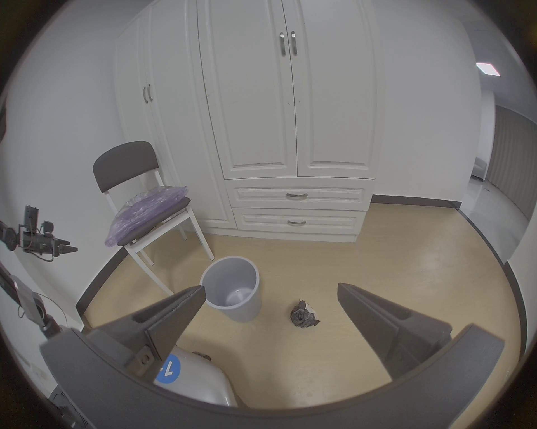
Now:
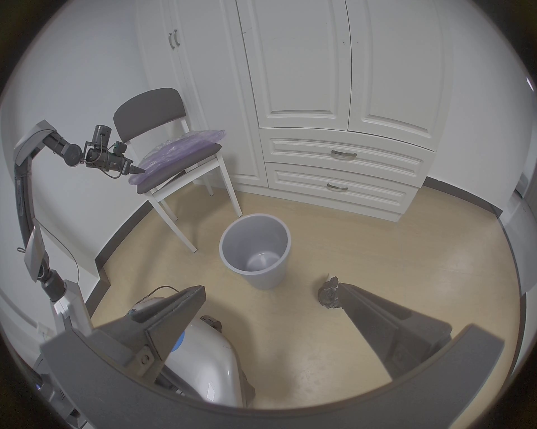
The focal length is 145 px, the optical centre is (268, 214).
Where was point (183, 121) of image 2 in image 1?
[156, 172]
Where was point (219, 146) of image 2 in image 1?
[188, 199]
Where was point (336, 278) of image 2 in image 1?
[303, 301]
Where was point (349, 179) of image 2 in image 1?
[305, 214]
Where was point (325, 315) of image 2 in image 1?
[303, 334]
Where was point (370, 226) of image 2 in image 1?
[331, 250]
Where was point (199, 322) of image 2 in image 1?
[192, 355]
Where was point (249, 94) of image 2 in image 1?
[214, 151]
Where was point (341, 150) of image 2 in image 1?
[295, 192]
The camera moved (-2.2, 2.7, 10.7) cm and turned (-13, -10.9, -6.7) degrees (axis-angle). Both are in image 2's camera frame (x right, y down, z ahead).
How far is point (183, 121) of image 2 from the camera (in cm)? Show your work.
Match in image 1: (156, 172)
Lens distortion: too large to triangulate
Estimated depth ~ 67.8 cm
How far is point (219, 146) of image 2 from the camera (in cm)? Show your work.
Match in image 1: (188, 199)
Lens distortion: too large to triangulate
Estimated depth ~ 57.1 cm
